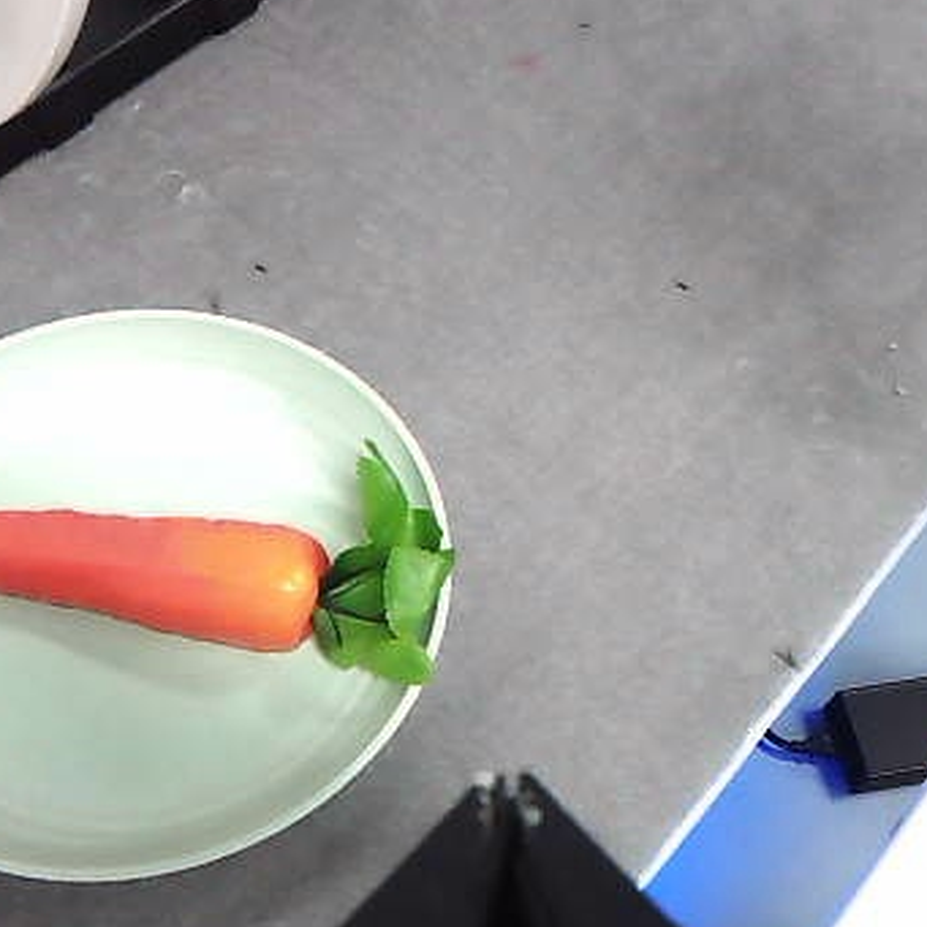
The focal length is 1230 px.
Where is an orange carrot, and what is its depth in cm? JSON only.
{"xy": [224, 580], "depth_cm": 37.6}
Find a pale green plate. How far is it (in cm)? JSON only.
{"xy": [36, 740], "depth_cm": 38.2}
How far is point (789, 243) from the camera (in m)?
0.501
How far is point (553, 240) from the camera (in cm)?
49.1
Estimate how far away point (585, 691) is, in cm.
40.6
